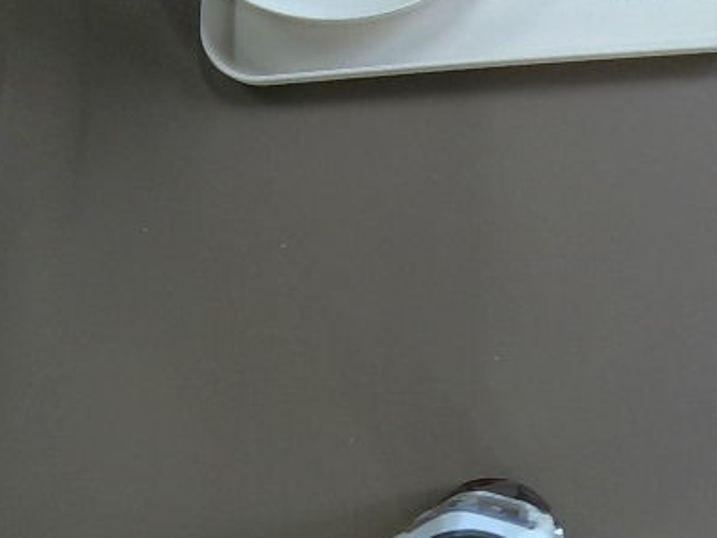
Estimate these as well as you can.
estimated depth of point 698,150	40.4 centimeters
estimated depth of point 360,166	43.6 centimeters
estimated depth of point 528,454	38.9 centimeters
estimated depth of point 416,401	40.5 centimeters
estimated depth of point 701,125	40.6 centimeters
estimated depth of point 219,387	42.6 centimeters
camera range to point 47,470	43.5 centimeters
